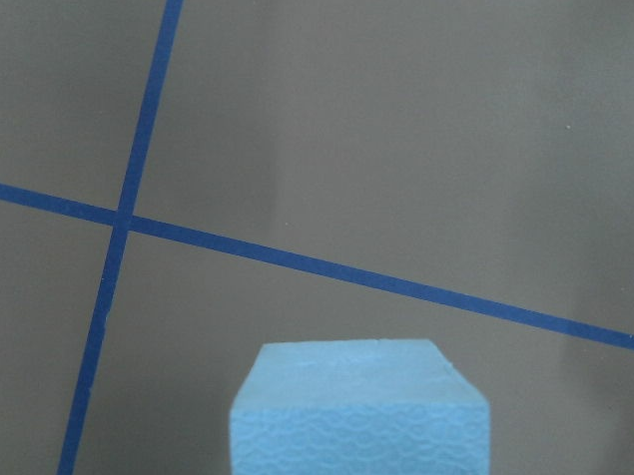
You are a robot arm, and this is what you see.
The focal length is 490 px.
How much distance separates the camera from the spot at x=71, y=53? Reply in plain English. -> About 12.3 inches.
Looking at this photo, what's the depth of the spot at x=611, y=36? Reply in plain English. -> 12.2 inches or so.
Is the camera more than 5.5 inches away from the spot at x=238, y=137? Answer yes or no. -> yes
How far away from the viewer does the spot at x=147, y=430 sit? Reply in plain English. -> Estimated at 12.7 inches.
